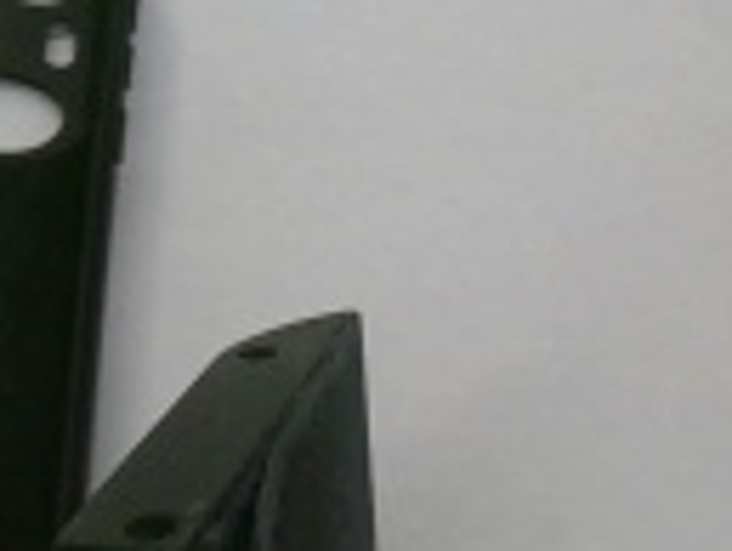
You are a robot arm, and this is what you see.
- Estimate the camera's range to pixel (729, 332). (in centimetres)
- 21.9 cm
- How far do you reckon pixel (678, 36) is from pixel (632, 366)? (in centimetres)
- 9.5 cm
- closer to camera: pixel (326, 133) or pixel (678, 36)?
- Pixel (326, 133)
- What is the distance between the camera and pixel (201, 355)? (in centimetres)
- 19.7 cm
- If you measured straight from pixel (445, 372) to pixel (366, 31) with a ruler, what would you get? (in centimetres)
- 8.1 cm
